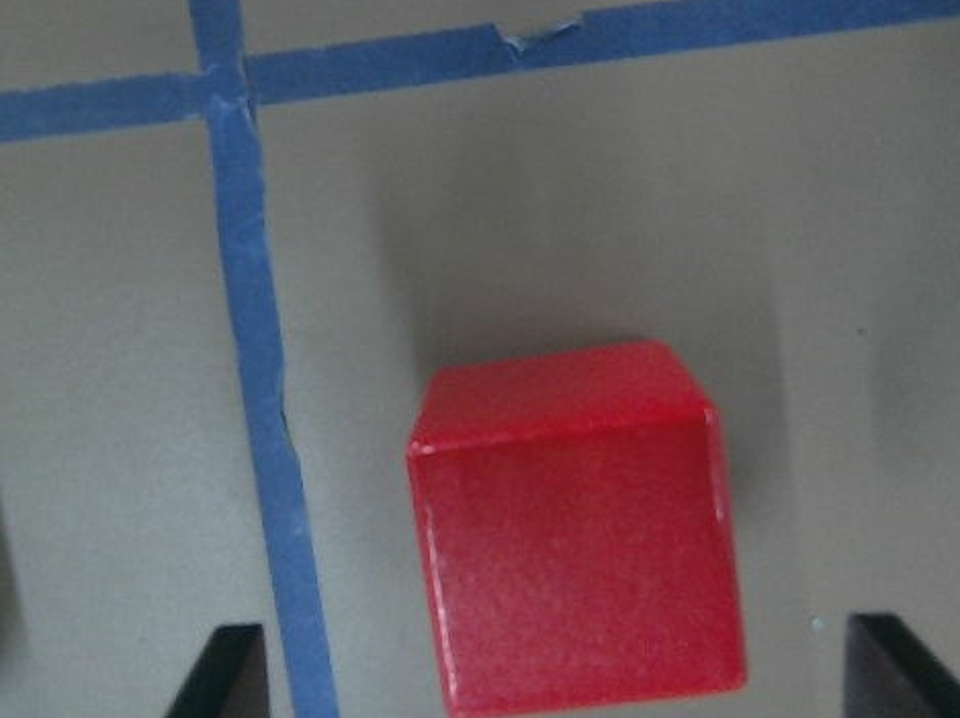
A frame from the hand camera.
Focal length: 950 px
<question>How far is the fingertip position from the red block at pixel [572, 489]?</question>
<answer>Approx. 3.0 cm</answer>
